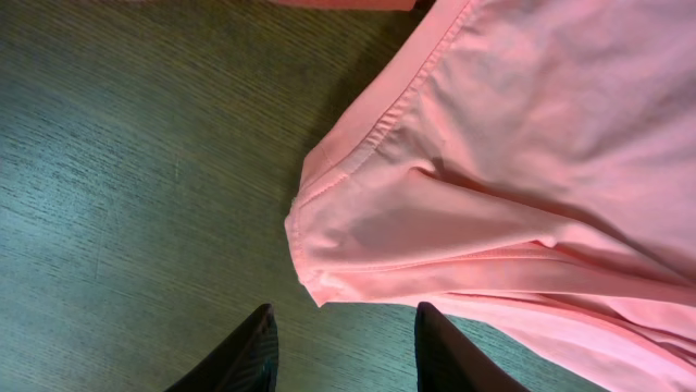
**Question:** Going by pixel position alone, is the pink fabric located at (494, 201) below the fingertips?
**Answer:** no

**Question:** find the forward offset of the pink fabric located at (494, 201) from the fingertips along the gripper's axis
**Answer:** 3.8 in

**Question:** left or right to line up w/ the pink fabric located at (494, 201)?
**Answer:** right

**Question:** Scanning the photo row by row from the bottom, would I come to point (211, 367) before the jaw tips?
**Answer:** yes

